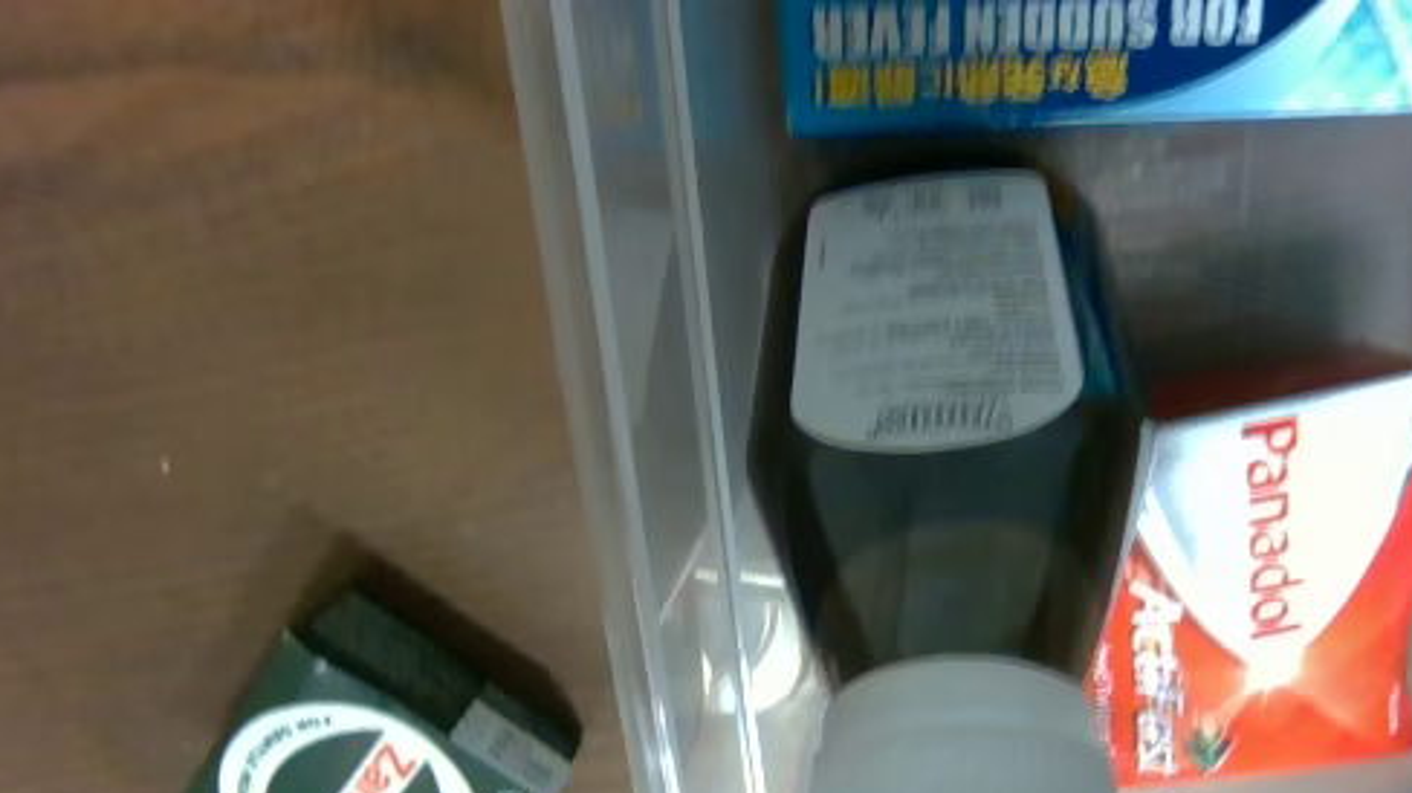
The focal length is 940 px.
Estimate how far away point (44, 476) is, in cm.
19.8
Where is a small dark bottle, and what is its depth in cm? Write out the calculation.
Location: (941, 418)
Edge pixels: (793, 590), (1118, 554)
Apparent size = sqrt((1118 - 793)^2 + (590 - 554)^2) = 327 px
Physical size: about 3.8 cm
Depth = focal length * physical size / apparent size = 940 * 3.8 / 327 = 10.9 cm
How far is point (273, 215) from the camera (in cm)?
17.5
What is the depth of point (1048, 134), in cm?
16.0
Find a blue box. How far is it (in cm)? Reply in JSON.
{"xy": [898, 62], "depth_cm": 13.0}
